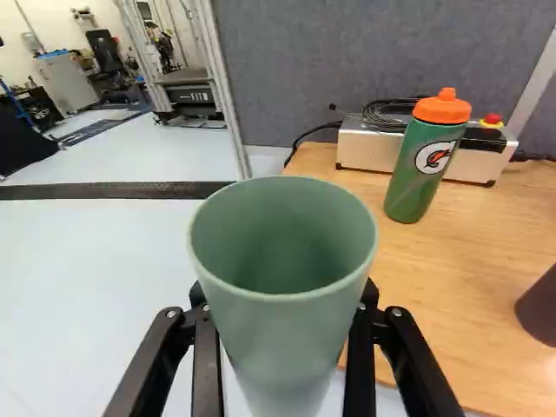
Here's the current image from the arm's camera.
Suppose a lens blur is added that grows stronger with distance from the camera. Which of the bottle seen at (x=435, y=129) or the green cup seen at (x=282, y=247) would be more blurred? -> the bottle
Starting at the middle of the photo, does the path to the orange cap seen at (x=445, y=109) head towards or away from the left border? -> away from
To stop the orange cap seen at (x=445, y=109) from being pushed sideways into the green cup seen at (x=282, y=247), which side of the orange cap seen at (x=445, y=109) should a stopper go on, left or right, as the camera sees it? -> left
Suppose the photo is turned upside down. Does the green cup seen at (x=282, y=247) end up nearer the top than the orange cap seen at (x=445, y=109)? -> yes
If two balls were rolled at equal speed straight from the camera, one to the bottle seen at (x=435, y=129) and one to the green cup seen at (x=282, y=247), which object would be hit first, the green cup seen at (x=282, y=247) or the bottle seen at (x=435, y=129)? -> the green cup
